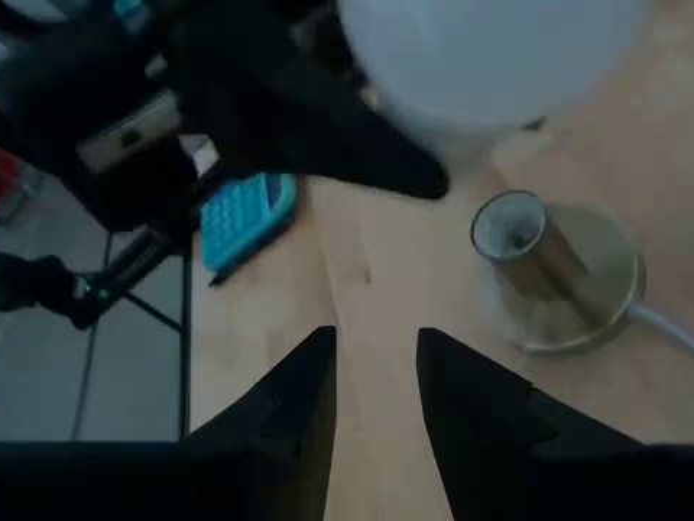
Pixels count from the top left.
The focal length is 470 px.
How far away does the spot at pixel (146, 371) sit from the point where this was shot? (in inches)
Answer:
84.2 in
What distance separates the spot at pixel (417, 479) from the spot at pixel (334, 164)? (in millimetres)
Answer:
238 mm
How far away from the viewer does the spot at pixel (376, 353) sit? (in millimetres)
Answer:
363 mm
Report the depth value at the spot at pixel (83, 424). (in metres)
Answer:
2.307 m
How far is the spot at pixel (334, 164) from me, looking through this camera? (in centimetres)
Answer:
13.9 cm
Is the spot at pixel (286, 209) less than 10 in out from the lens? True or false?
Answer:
False
